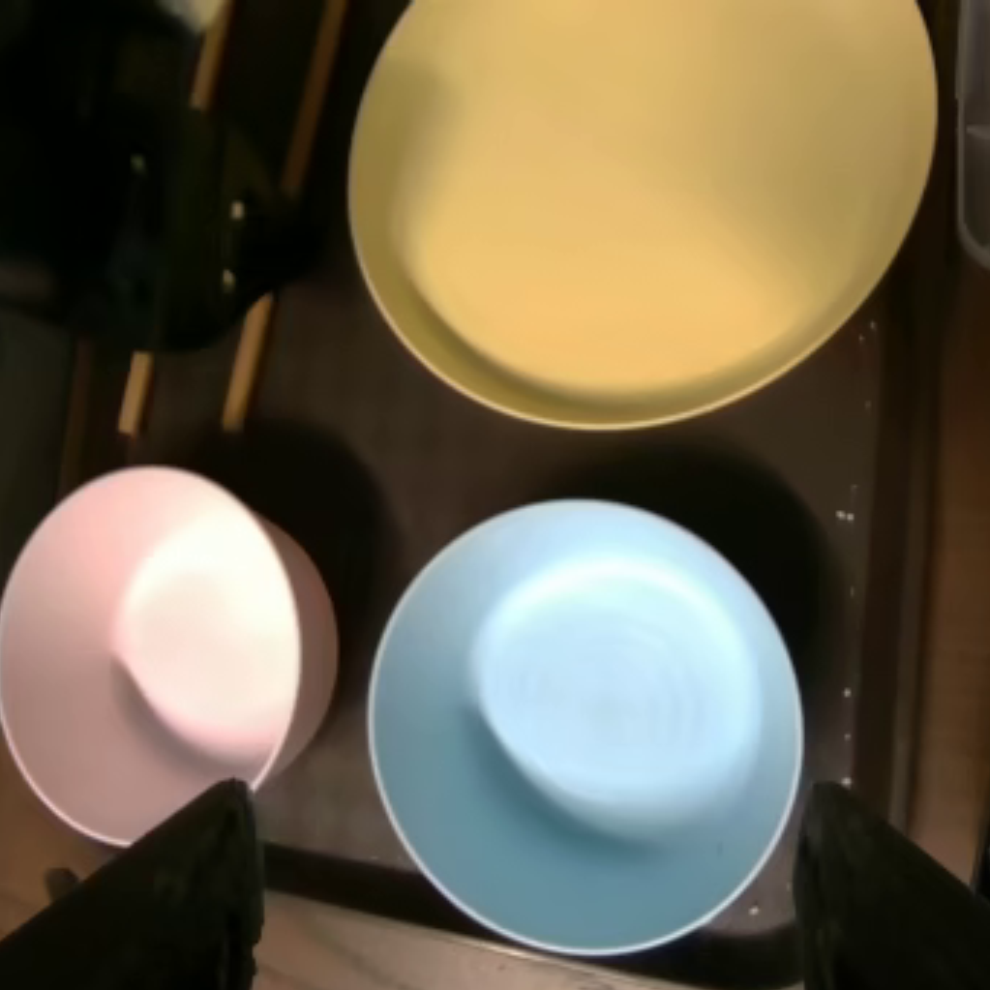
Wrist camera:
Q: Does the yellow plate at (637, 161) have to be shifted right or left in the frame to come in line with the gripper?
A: left
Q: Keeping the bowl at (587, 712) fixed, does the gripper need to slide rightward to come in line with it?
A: yes
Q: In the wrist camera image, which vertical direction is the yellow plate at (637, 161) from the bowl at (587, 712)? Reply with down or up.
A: up
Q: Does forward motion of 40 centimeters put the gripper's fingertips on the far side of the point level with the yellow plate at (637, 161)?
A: yes
